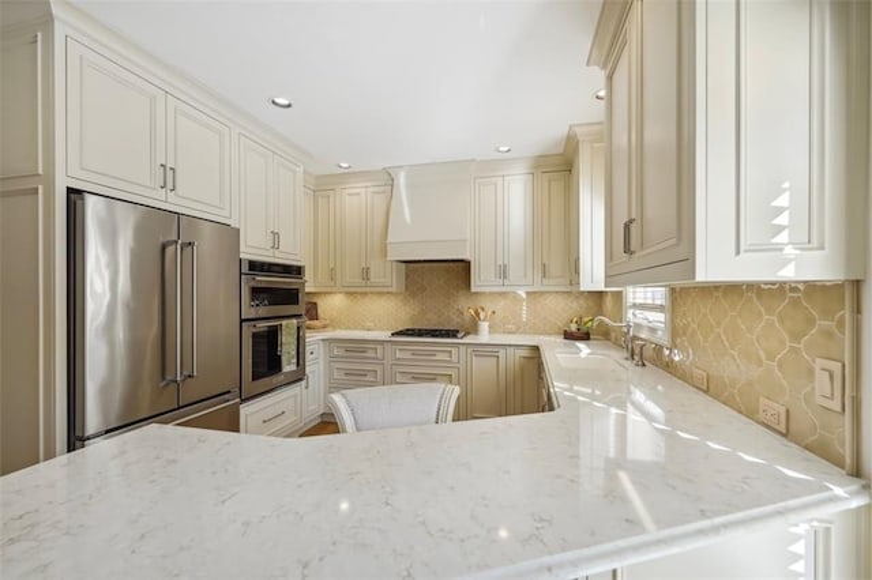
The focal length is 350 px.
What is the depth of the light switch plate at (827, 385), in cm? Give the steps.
Edge pixels: (829, 359), (829, 409)
Actual size ~ 12.1 cm
Size in the image = 409 - 359 = 50 px
Distance from the camera = focal length * actual size / size in the image = 350 * 12.1 / 50 = 84.7 cm
